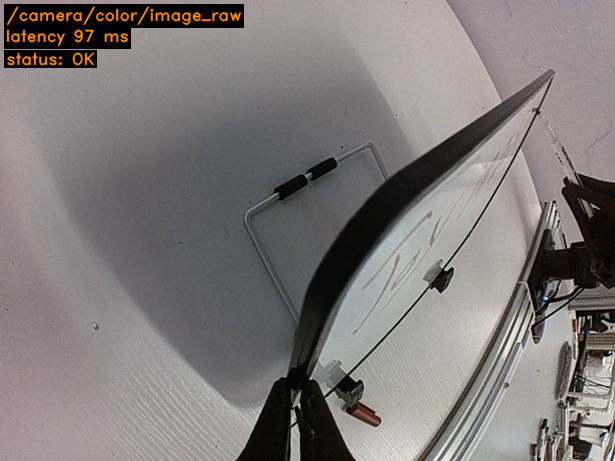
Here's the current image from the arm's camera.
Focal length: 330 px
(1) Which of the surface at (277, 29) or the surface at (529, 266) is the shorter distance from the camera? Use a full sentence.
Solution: Of the surface at (277, 29) and the surface at (529, 266), the shallower in depth is the surface at (277, 29).
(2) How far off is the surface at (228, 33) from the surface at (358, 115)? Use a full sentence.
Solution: The straight-line distance between the surface at (358, 115) and the surface at (228, 33) is 15 centimeters.
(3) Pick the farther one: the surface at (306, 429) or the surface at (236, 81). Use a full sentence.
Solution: Of the surface at (306, 429) and the surface at (236, 81), the more distant from the viewpoint is the surface at (236, 81).
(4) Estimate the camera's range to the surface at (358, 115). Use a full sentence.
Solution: From where the picture was taken, the surface at (358, 115) is about 31 centimeters away.
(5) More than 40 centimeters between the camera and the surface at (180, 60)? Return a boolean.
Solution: false
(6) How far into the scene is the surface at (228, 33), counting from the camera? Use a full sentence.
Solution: The camera sees the surface at (228, 33) at a depth of 25 centimeters.
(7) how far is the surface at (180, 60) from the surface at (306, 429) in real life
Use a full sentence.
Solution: In the real scene, the surface at (306, 429) and the surface at (180, 60) are separated by 25 centimeters, point to point.
